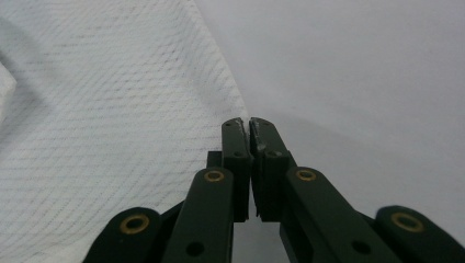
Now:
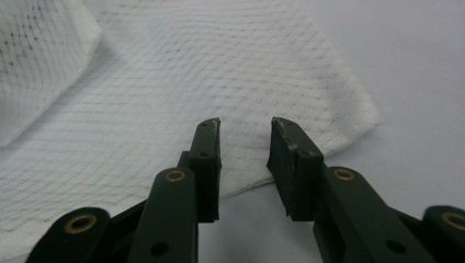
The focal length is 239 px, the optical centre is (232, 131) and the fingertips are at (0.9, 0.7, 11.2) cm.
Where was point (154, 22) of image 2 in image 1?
[84, 60]
